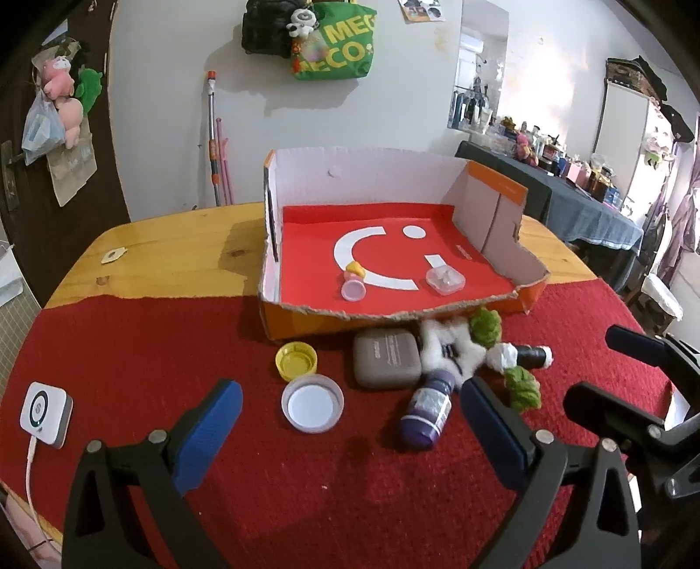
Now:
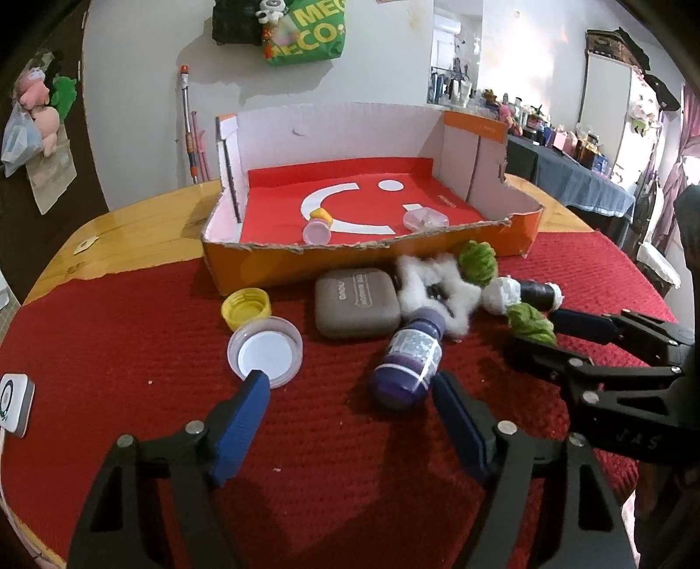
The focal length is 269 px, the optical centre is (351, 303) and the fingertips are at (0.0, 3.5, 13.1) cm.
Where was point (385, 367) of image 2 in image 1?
[409, 418]
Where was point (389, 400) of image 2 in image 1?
[411, 441]
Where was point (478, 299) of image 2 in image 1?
[483, 359]
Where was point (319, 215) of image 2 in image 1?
[355, 270]
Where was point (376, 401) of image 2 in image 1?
[401, 440]
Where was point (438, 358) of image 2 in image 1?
[448, 411]
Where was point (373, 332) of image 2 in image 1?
[400, 384]
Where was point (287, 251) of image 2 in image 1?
[336, 318]
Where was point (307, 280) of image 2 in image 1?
[345, 333]
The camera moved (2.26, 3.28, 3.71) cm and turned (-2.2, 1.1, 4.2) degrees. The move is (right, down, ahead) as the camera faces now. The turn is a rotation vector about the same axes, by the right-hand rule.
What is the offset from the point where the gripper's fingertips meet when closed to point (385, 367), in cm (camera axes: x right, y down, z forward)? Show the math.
In image 1: (409, 418)
Lens distortion: too large to triangulate
Estimated depth ≈ 11.5 cm
Right of the camera = (x − centre x) × depth ÷ focal length = (385 − 351) × 11.5 ÷ 269 = 1.5 cm
Down from the camera = (y − centre y) × depth ÷ focal length = (367 − 303) × 11.5 ÷ 269 = 2.7 cm
Offset = (right, down, depth) − fingertips = (1.5, 2.7, 11.5) − (0.0, 3.5, 13.1) = (1.5, -0.8, -1.6) cm
If I closed now, would that point be between the fingertips? maybe
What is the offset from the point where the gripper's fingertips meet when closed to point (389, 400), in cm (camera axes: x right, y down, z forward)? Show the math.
In image 1: (411, 441)
Lens distortion: too large to triangulate
Estimated depth ≈ 11.2 cm
Right of the camera ≈ 1.7 cm
Down from the camera ≈ 4.3 cm
Offset = (right, down, depth) − fingertips = (1.7, 4.3, 11.2) − (0.0, 3.5, 13.1) = (1.7, 0.8, -1.9) cm
If I closed now, would that point be between the fingertips? yes
